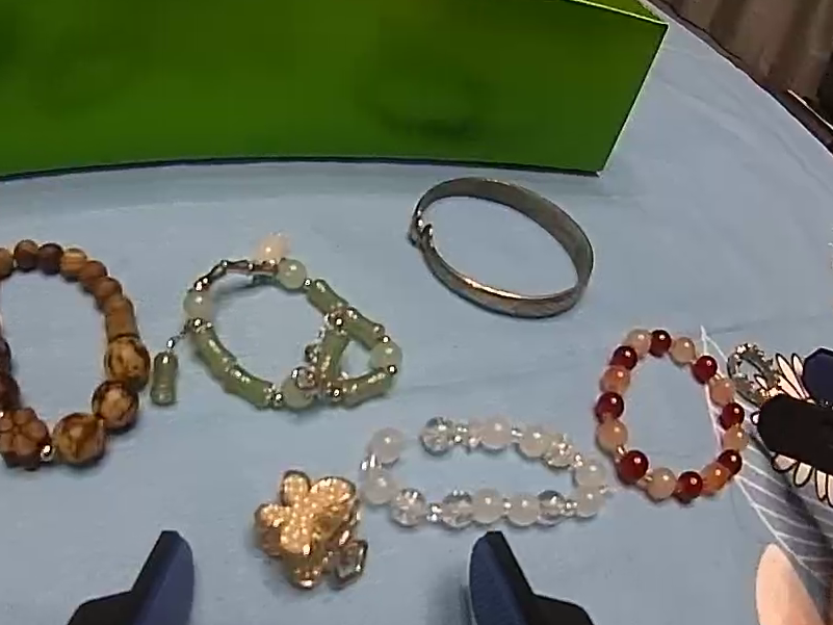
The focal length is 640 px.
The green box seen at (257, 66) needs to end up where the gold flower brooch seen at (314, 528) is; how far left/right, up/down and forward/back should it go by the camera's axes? 19 mm right, 125 mm down, 57 mm back
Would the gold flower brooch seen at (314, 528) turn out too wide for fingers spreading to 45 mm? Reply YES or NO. NO
